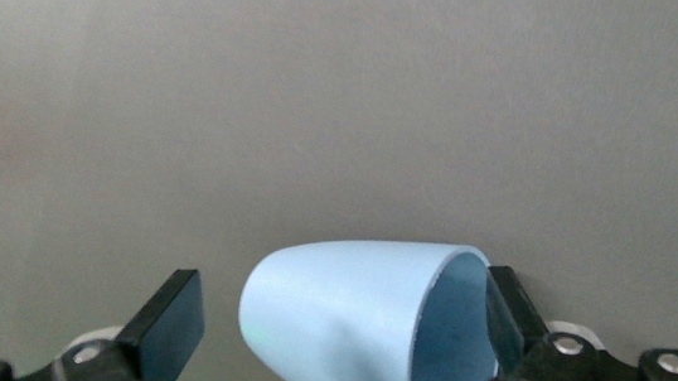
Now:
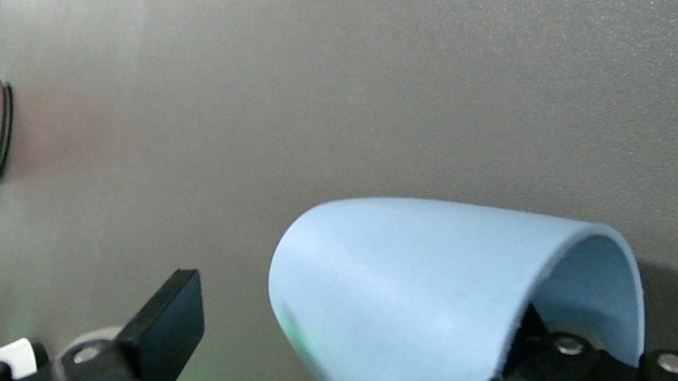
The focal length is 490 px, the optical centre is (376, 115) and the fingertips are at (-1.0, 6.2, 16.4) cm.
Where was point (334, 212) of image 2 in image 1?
[290, 256]
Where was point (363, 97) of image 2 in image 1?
[308, 147]
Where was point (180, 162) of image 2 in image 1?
[125, 183]
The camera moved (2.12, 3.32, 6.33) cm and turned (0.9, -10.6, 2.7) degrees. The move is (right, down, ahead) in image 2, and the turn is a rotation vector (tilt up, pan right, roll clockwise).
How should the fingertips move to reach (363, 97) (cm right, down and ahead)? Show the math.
Match in image 1: (308, 147)
Lens distortion: small
Corrected for the turn = (308, 147) rotated by (-0.9, 10.6, -2.7) degrees = (401, 155)
Shift in y = 155 - 97 = 58 px
Pixels from centre = 155 - 115 = 40 px
Depth = (focal length * move down - pixels from centre * move ahead) / shift = (490 * 3.32 - 40 * 6.33) / 58 = (1626.8 - 253.2) / 58 = 1373.6 / 58 = 23.7 cm
Right of the camera = (x - centre x) * depth / focal length = (363 - 376) * 23.7 / 490 = -0.6 cm
Down from the camera = (y - centre y) * depth / focal length = (97 - 115) * 23.7 / 490 = -0.9 cm
Offset = (right, down, depth) - fingertips = (-0.6, -0.9, 23.7) - (-1.0, 6.2, 16.4) = (0.4, -7.1, 7.3) cm
Is that point where the fingertips would close? no
